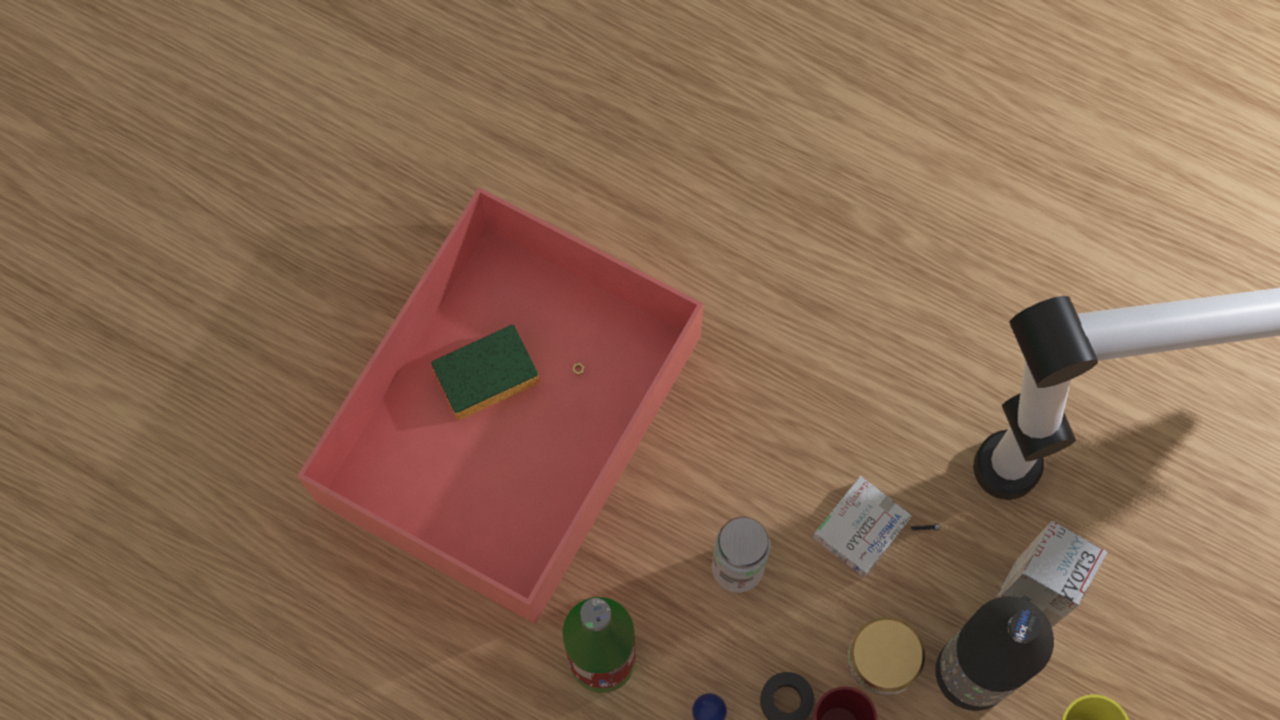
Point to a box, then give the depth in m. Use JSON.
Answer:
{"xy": [1054, 572], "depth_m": 1.989}

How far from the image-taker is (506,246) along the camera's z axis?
231.2 cm

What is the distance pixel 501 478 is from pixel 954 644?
0.564 m

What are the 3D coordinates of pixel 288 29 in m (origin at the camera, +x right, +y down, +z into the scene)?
(-0.449, -0.423, 2.408)

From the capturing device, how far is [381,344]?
2151 mm

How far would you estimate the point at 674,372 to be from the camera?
87.42 inches

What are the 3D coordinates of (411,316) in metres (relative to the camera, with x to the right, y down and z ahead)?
(-0.266, -0.051, 2.195)

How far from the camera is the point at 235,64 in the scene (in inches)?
94.20

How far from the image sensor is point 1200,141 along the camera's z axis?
2.355m

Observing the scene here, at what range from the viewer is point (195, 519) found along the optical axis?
2.212 meters

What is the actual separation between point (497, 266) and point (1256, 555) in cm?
96.2

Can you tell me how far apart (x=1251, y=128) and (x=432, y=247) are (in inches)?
40.71

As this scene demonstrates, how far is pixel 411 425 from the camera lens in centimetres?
224.3

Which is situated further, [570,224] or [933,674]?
[570,224]

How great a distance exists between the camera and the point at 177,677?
2.155m

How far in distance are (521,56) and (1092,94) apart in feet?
2.374
